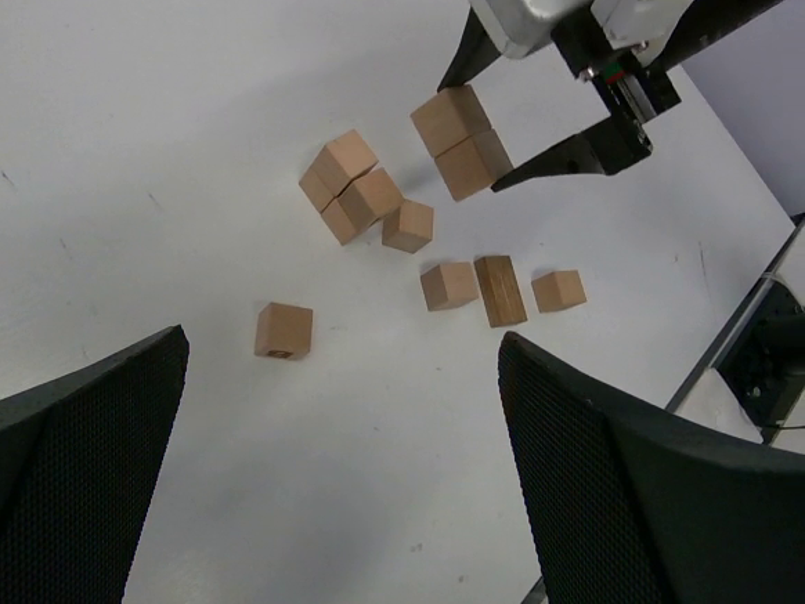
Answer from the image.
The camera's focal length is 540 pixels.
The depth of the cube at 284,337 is 13.7 inches.
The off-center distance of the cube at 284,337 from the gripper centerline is 1.7 inches to the left.
